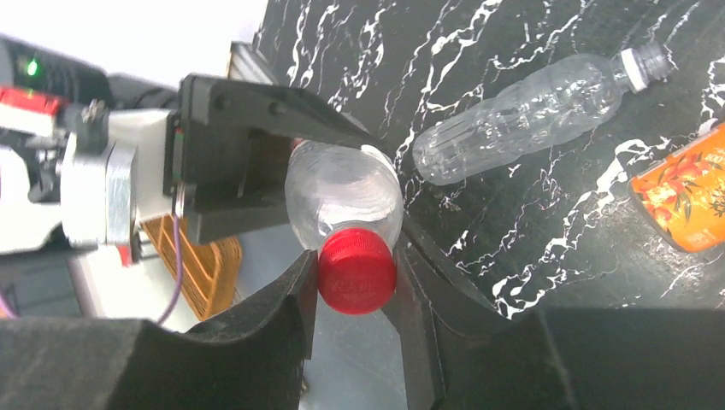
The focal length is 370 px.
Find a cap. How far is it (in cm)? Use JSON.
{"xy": [356, 271], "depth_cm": 13.9}
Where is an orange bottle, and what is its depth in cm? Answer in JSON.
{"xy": [678, 190], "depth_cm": 23.2}
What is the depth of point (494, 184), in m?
0.387
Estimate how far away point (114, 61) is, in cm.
61.2
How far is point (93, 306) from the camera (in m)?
2.264
